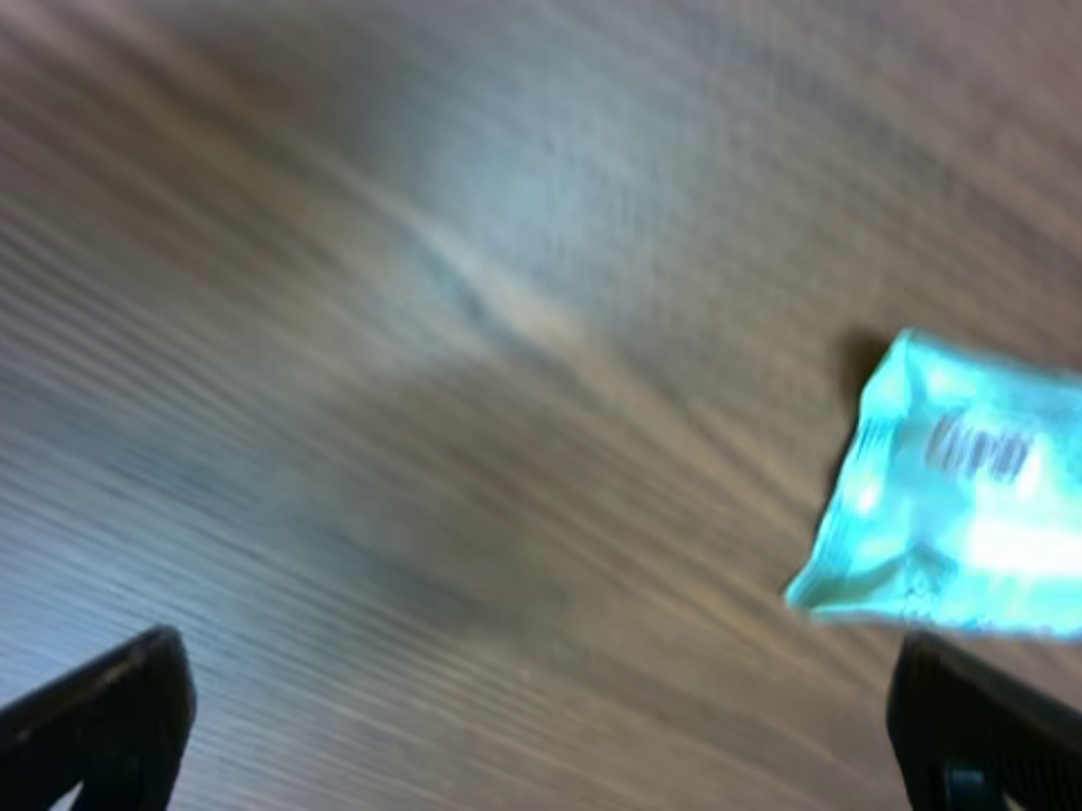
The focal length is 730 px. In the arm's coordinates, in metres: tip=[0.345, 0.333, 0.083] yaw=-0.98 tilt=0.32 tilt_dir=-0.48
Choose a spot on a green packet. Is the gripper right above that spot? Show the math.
Green packet: pixel (1047, 492)
Spot straight below the gripper: (433, 442)
Offset right in the picture ≈ 0.178 m
Offset up in the picture ≈ -0.024 m
Picture right, in the arm's axes = (cos(yaw), sin(yaw)) = (cos(-0.98), sin(-0.98)) = (0.557, -0.830)
Picture up, in the arm's axes = (-sin(yaw), cos(yaw)) = (0.830, 0.557)
Move = offset right * picture right + offset up * picture up = 0.178 * (0.557, -0.830) + (-0.024) * (0.830, 0.557) = (0.079, -0.161) m
New position = tip + move = (0.345, 0.333) + (0.079, -0.161) = (0.424, 0.172) m
Distance to move = sqrt(0.079^2 + (-0.161)^2) = 0.179 m
Lined up (within 0.02 m)? 0.179 >= 0.02, so no
